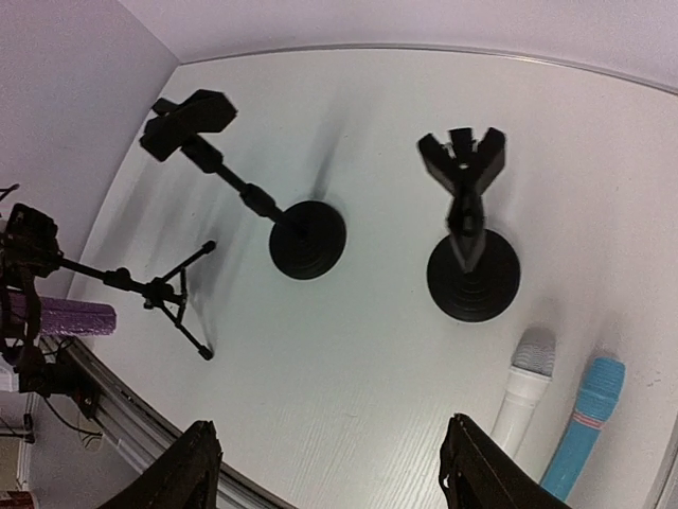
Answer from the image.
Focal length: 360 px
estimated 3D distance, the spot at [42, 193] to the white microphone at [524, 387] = 0.919 meters
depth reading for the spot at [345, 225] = 0.483 meters
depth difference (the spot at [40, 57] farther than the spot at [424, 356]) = 0.123 meters
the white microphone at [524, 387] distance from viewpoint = 0.307 meters
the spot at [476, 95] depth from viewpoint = 0.466 meters
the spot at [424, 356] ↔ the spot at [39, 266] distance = 0.460 meters
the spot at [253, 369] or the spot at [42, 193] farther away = The spot at [42, 193]
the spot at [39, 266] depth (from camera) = 0.329 meters
